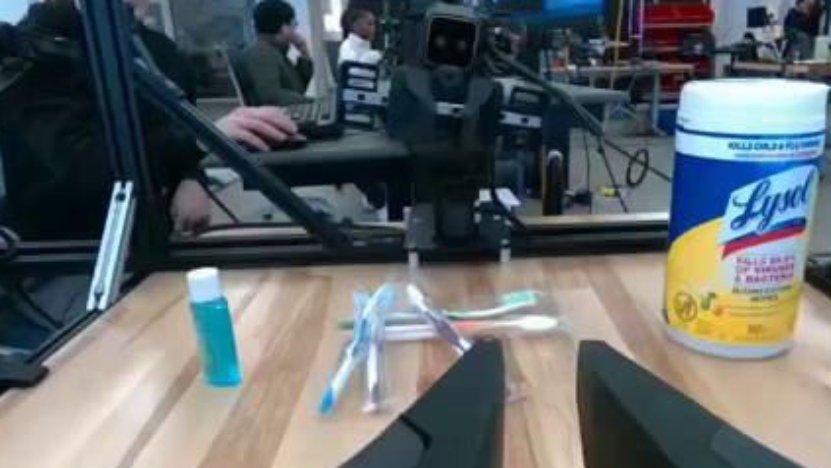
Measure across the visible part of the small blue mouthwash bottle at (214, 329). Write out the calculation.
True size ≈ 9.2 cm
Edges: (202, 268), (226, 383)
Size in the image = √((226 − 202)² + (383 − 268)²) = 117 px
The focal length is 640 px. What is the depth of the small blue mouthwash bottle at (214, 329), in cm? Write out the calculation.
Distance = focal length × true size ÷ size in the image = 640 × 9.2 ÷ 117 = 50.3 cm
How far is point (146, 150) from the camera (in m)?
0.708
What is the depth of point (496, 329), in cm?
57.8
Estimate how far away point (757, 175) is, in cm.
46.2
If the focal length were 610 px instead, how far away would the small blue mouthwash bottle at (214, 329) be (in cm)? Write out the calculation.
Distance = focal length × true size ÷ size in the image = 610 × 9.2 ÷ 117 = 48.0 cm
